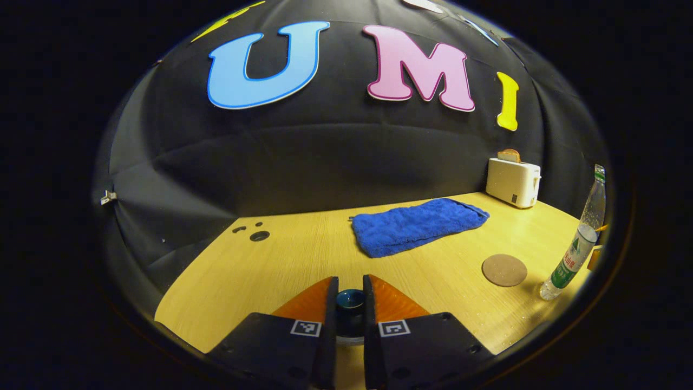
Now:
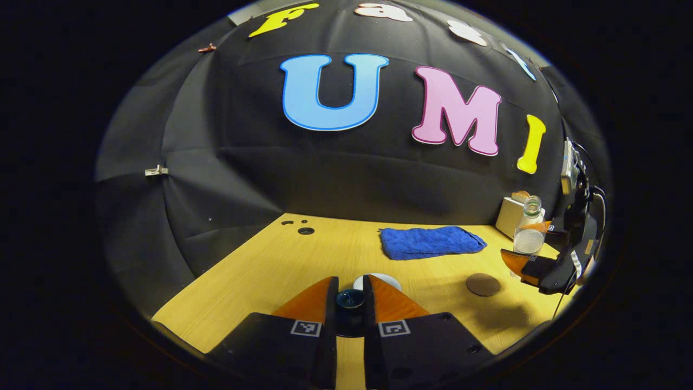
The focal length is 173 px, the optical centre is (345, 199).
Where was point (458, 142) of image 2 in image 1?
[427, 96]
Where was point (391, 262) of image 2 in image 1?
[372, 261]
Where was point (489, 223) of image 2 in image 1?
[478, 190]
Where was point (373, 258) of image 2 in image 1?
[347, 260]
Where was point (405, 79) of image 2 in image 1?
[352, 39]
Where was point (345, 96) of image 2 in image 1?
[278, 64]
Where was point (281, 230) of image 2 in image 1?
[231, 240]
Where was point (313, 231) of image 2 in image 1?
[268, 234]
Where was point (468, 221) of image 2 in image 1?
[455, 191]
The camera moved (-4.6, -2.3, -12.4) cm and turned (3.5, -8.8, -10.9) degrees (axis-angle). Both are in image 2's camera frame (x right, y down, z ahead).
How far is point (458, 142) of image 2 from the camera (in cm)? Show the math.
Match in image 1: (427, 96)
Lens distortion: too large to triangulate
Depth ≈ 43.9 cm
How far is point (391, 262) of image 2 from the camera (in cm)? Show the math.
Match in image 1: (372, 261)
Lens distortion: too large to triangulate
Depth ≈ 40.0 cm
